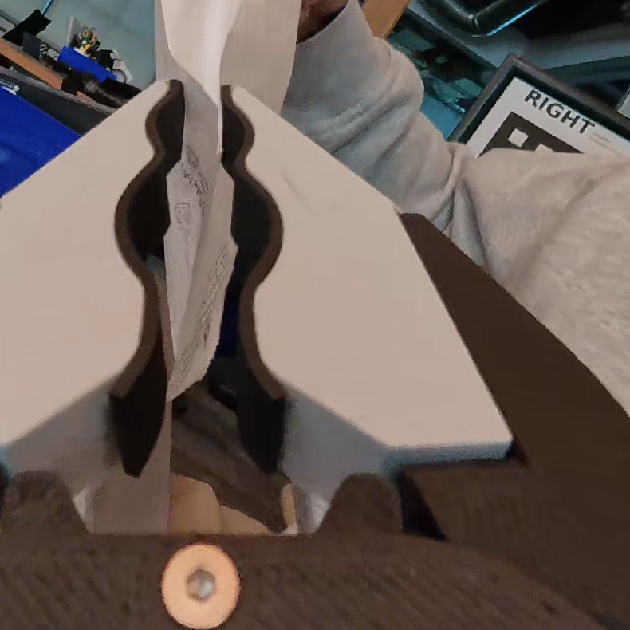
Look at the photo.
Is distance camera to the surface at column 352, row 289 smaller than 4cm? Nope
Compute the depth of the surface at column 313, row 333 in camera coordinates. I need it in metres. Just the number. 0.080
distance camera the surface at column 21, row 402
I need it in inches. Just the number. 2.7
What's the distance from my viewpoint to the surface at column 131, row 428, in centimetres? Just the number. 7.5
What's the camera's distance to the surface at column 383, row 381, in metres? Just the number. 0.077
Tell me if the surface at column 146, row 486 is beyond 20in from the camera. Nope
